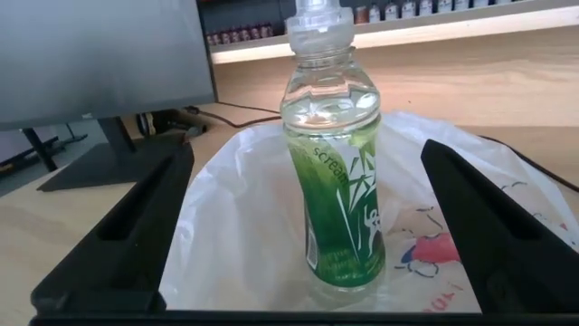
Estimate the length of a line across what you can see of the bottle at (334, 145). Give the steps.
True span ≈ 5.6 cm
Opposite edges: (288, 147), (375, 144)
Span in pixels = sqrt((375 - 288)^2 + (147 - 144)^2) = 87 px
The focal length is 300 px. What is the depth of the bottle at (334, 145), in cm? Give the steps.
Distance = focal length * true span / span in pixels = 300 * 5.6 / 87 = 19.3 cm
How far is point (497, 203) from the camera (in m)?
0.084
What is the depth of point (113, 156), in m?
0.602
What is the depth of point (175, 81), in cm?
50.0
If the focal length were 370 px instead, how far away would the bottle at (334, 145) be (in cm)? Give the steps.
Distance = focal length * true span / span in pixels = 370 * 5.6 / 87 = 23.8 cm
